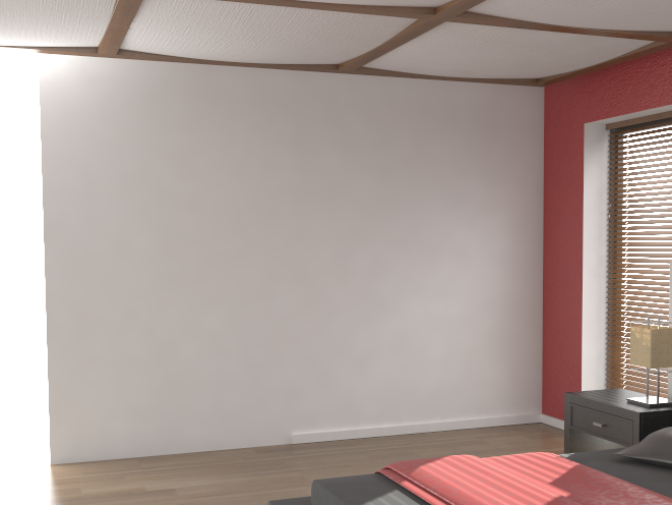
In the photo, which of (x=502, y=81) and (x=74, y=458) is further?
(x=502, y=81)

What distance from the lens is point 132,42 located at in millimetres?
4866

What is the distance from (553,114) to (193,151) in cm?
254

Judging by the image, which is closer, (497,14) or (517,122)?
(497,14)

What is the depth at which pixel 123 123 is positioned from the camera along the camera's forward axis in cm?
554

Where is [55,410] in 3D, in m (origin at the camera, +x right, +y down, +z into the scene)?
(-1.67, 0.95, 5.41)

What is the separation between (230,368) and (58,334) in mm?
1061

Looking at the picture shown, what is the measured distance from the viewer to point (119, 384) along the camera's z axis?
5537mm

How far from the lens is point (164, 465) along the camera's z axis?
17.5ft

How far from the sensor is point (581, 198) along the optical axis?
6.04 m

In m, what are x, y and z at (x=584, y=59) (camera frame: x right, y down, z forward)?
(1.41, -1.10, 5.16)

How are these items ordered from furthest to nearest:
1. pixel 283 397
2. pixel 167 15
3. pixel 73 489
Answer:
pixel 283 397
pixel 73 489
pixel 167 15

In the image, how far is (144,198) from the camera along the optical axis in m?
5.58

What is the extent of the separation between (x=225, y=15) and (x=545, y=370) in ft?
11.7

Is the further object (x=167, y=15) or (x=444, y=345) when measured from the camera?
(x=444, y=345)

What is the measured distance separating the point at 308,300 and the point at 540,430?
188 cm

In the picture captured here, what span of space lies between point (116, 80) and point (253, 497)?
2612 mm

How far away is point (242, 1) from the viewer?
4020 millimetres

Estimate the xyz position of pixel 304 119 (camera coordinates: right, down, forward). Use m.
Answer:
(-0.20, -0.86, 5.91)

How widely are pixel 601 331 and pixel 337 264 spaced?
73.4 inches

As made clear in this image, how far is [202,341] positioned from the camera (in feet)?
18.7

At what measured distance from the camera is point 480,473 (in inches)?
143

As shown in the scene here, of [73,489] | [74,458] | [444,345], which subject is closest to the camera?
[73,489]
